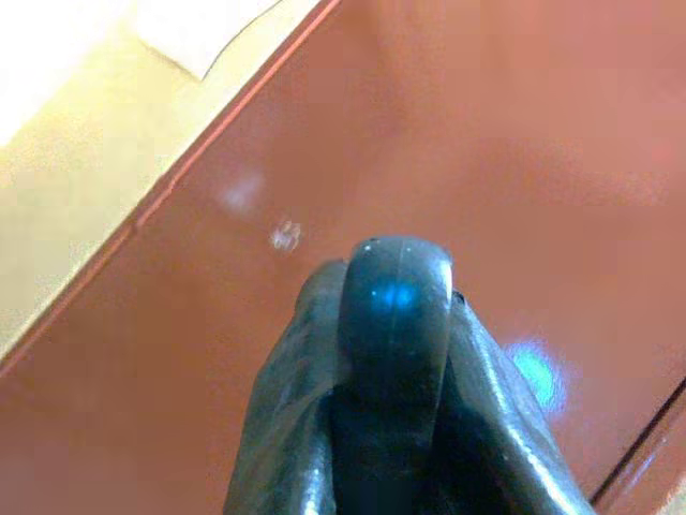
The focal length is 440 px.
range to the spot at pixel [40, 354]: 861 mm
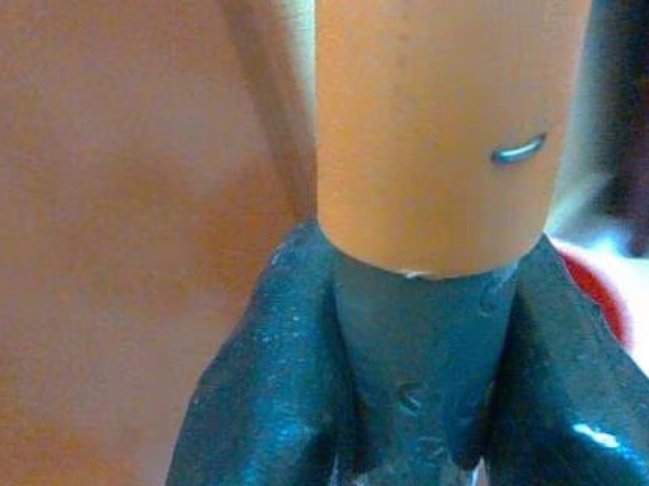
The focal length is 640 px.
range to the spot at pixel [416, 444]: 73 mm
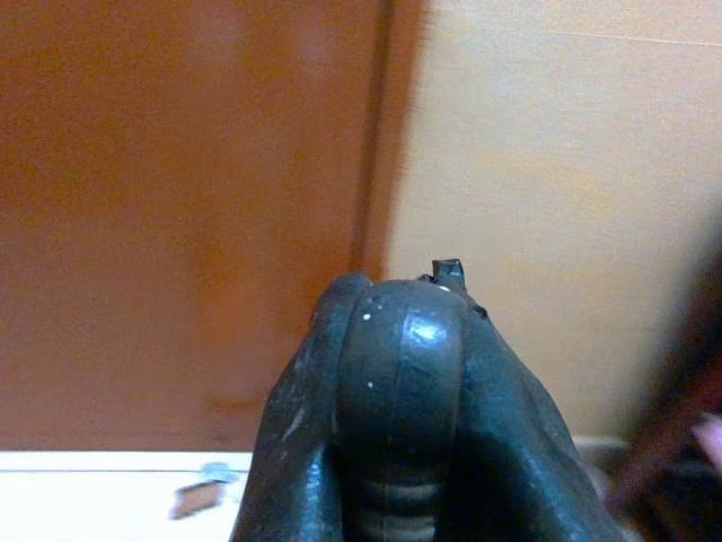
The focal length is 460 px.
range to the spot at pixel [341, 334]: 67 mm
